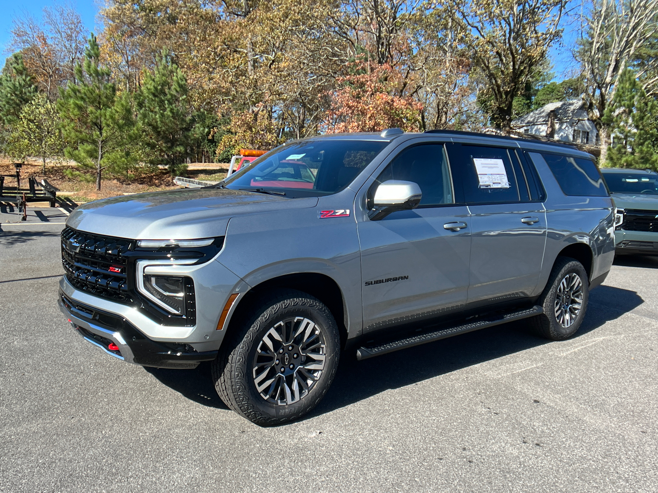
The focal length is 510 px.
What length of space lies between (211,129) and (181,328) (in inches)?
1282

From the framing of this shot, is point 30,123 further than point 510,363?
Yes

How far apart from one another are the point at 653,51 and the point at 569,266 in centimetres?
3973

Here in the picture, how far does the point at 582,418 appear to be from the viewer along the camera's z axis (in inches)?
142

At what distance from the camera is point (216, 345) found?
3053 millimetres

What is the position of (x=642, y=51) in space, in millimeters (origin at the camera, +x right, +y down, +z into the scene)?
(22068, -13722, 36281)

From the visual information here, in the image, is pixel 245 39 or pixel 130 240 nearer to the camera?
pixel 130 240

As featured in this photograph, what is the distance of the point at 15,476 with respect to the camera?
2.71 m

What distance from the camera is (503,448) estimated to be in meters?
3.19

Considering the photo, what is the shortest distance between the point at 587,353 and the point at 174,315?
3.99 metres

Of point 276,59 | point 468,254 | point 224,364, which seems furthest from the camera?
point 276,59

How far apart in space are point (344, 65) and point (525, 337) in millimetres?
20362

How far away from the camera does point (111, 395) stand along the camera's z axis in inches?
145

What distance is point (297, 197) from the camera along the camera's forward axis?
12.0 ft

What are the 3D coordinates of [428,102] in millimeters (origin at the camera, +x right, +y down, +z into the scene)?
(4116, -5966, 21250)

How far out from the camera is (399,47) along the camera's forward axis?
22281mm

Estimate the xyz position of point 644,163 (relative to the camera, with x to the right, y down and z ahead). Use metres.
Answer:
(12.17, -3.20, 19.88)

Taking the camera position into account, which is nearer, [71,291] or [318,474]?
[318,474]

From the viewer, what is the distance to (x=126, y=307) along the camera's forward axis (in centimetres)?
302

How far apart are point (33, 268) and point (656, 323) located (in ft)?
27.5

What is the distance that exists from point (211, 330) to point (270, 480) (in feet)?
2.91

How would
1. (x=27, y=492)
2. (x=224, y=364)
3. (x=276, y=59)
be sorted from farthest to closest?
1. (x=276, y=59)
2. (x=224, y=364)
3. (x=27, y=492)

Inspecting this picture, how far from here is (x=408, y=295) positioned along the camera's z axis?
3855 mm
